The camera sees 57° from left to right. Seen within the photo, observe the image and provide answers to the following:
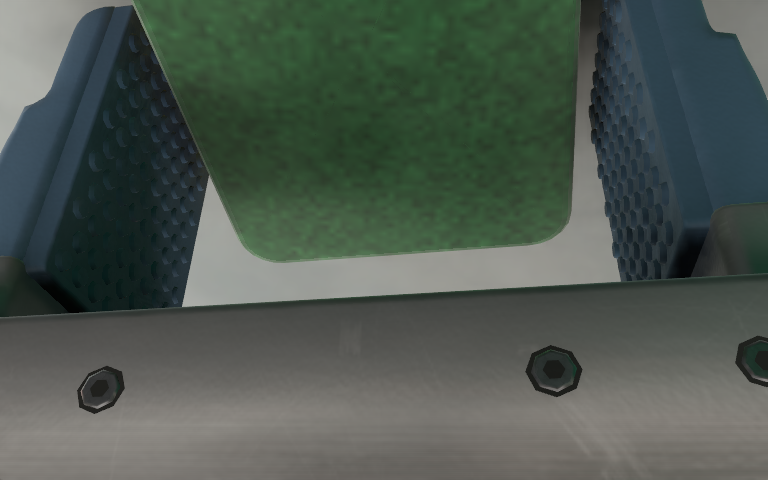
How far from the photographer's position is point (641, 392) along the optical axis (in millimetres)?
61

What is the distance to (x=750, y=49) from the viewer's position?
139 mm

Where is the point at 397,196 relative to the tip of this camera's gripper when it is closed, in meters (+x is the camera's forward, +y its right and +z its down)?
(0.001, 0.003, 0.024)

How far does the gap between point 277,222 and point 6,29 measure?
0.07 meters

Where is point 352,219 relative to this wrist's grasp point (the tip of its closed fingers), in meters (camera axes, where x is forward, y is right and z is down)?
(0.006, -0.005, 0.028)

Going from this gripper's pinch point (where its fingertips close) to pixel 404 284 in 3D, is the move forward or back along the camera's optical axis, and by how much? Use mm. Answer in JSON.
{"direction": "forward", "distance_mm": 69}

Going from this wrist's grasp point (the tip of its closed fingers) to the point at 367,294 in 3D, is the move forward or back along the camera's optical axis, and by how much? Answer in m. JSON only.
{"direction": "forward", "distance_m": 0.073}

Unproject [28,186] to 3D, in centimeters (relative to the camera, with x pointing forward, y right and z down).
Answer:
(9.5, -4.8, -0.7)

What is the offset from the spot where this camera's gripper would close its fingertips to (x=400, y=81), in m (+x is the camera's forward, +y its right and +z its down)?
(-0.017, 0.003, 0.007)

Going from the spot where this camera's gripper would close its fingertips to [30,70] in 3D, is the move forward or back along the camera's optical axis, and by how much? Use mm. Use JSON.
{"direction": "forward", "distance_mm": 23}

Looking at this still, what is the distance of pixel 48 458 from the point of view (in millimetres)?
66

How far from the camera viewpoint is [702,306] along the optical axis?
0.211ft

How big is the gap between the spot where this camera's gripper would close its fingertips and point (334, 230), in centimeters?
3.2

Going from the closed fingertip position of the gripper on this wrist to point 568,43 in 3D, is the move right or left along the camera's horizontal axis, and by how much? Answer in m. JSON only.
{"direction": "right", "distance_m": 0.028}

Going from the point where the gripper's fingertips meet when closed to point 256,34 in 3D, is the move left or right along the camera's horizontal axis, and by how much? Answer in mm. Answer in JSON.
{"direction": "left", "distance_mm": 18}

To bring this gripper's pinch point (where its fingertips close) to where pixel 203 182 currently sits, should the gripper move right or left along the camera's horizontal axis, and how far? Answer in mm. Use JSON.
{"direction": "left", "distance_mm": 35}

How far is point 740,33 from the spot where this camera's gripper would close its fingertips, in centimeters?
7.1

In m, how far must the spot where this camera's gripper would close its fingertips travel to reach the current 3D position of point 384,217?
0.03

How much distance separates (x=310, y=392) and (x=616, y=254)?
0.226 feet
